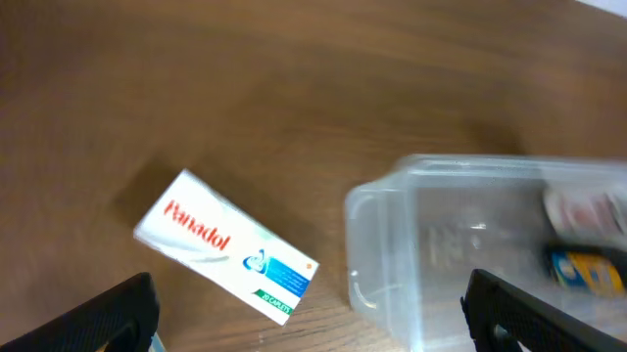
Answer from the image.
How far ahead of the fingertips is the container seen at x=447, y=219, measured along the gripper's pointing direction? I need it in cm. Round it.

20

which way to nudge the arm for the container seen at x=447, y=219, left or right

right

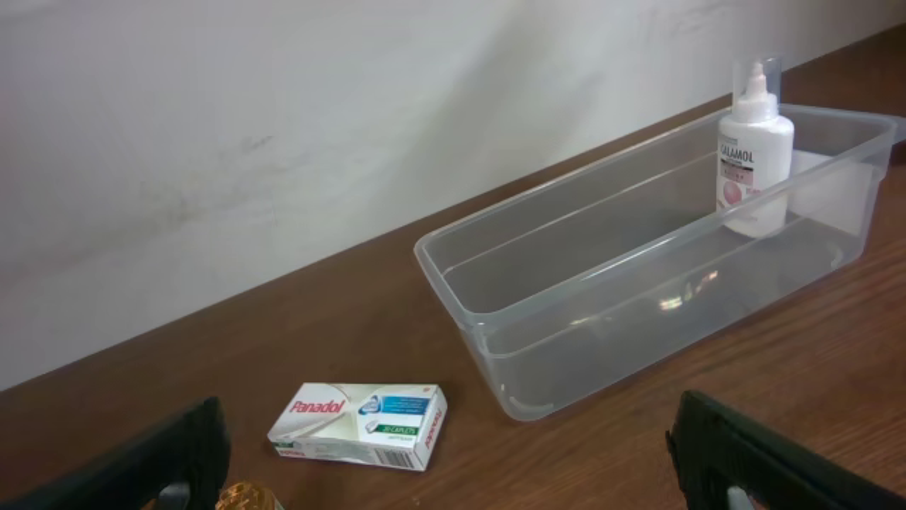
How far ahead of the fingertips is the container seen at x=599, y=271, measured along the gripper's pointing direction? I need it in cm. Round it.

15

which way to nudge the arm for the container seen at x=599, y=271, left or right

right

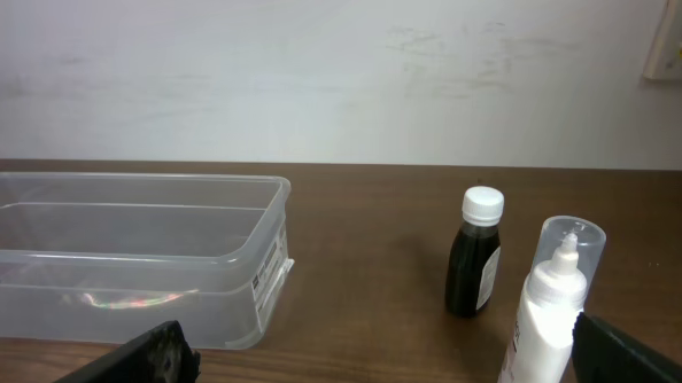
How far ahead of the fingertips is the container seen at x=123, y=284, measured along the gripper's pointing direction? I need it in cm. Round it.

15

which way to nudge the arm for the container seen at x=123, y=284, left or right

left

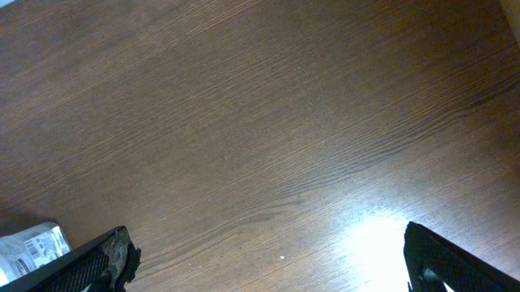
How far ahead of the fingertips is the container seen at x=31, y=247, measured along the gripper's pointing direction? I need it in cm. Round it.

15

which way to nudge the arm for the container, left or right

left

